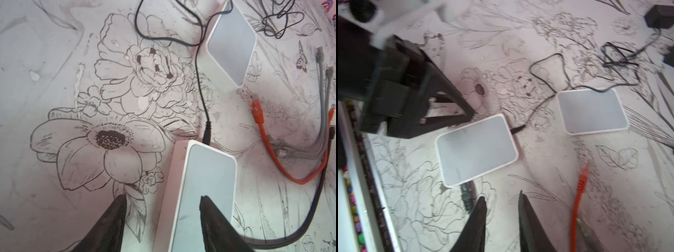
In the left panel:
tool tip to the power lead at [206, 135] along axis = 6.6 cm
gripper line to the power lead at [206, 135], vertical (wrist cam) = Up 1.0 cm
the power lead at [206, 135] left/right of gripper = Right
